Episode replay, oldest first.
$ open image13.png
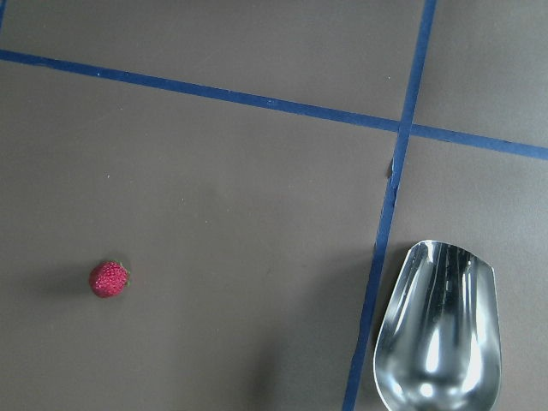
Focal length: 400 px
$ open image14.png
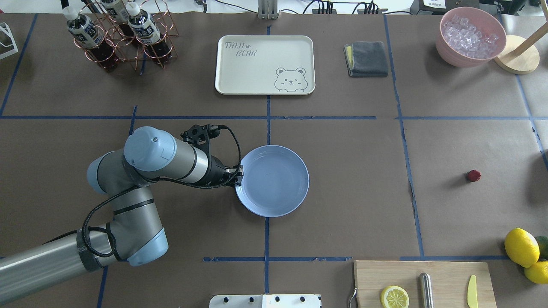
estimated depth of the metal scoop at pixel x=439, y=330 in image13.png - 32.5 centimetres.
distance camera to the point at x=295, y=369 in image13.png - 35.4 centimetres.
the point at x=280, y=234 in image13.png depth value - 35.9 centimetres.
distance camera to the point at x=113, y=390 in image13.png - 36.4 centimetres.
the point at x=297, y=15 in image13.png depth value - 36.3 centimetres.
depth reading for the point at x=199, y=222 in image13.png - 36.4 centimetres.
